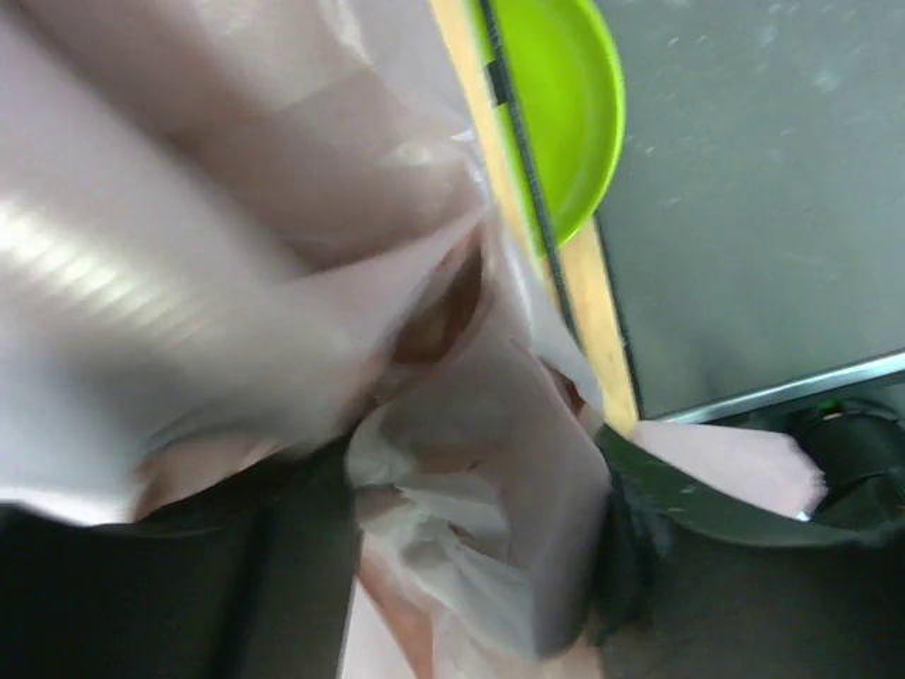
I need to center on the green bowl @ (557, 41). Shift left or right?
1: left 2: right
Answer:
2
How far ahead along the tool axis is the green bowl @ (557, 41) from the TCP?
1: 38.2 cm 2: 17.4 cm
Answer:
2
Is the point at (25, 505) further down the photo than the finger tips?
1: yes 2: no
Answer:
1
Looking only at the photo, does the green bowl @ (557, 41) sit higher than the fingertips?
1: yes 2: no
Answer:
1
